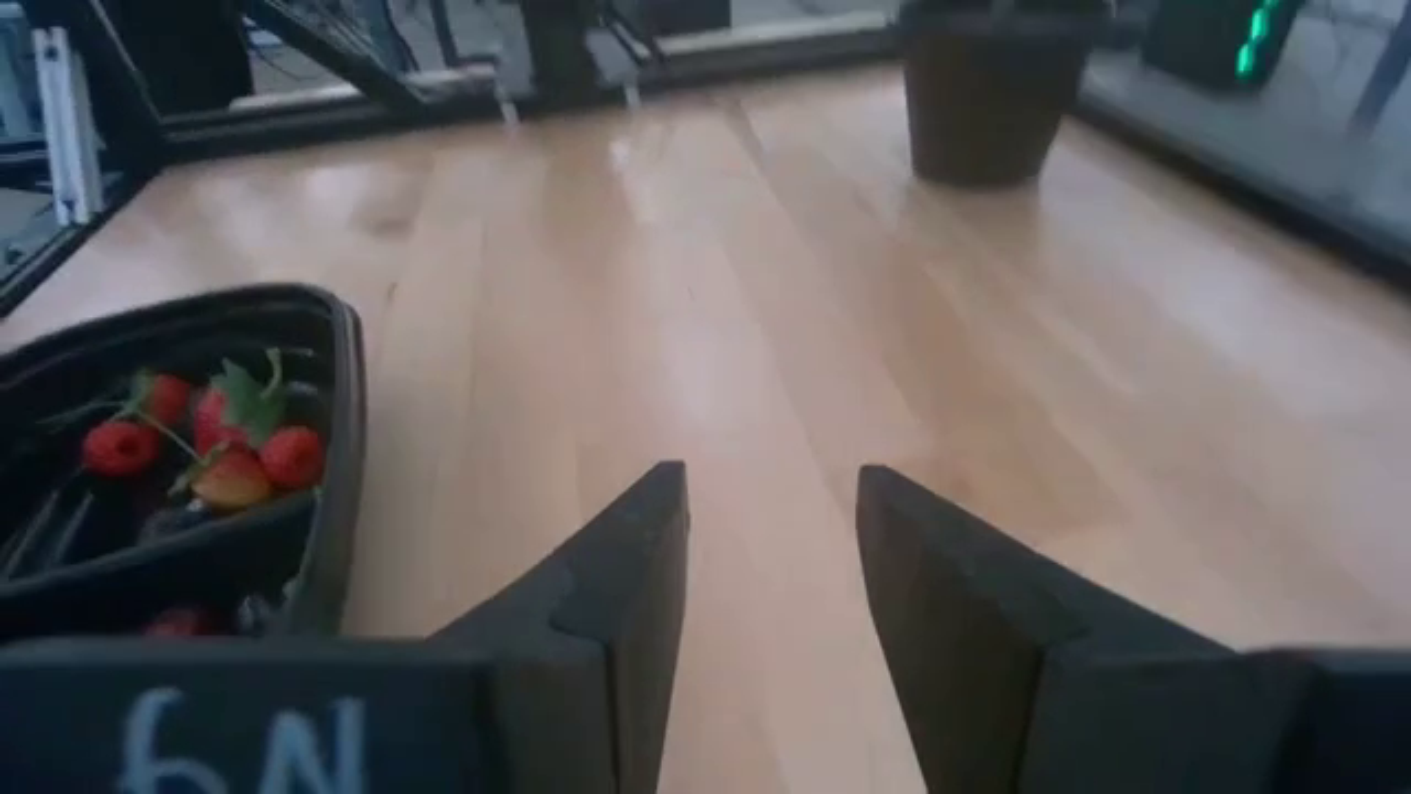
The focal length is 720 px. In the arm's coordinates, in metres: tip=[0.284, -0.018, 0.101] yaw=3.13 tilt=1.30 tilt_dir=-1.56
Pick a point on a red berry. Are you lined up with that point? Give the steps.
Red berry: at (120, 442)
Where the gripper would land, going straight down: below the picture
Offset right in the picture ≈ -0.257 m
Offset up in the picture ≈ 0.142 m
Picture right, in the arm's axes = (cos(yaw), sin(yaw)) = (cos(3.13), sin(3.13)) = (-1.000, 0.012)
Picture up, in the arm's axes = (-sin(yaw), cos(yaw)) = (-0.012, -1.000)
Move = offset right × picture right + offset up × picture up = -0.257 × (-1.000, 0.012) + 0.142 × (-0.012, -1.000) = (0.255, -0.145) m
New position = tip + move = (0.284, -0.018) + (0.255, -0.145) = (0.539, -0.163) m
Length of the move = √(0.255² + (-0.145)²) = 0.293 m
Lined up (within 0.02 m)? 0.293 ≥ 0.02, so no
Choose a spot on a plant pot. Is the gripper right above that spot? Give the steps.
Plant pot: at (993, 65)
Where the gripper would land, going straight down: below the picture
Offset right in the picture ≈ 0.146 m
Offset up in the picture ≈ 0.347 m
Picture right, in the arm's axes = (cos(yaw), sin(yaw)) = (cos(3.13), sin(3.13)) = (-1.000, 0.012)
Picture up, in the arm's axes = (-sin(yaw), cos(yaw)) = (-0.012, -1.000)
Move = offset right × picture right + offset up × picture up = 0.146 × (-1.000, 0.012) + 0.347 × (-0.012, -1.000) = (-0.150, -0.345) m
New position = tip + move = (0.284, -0.018) + (-0.150, -0.345) = (0.134, -0.363) m
Length of the move = √((-0.150)² + (-0.345)²) = 0.376 m
Lined up (within 0.02 m)? 0.376 ≥ 0.02, so no
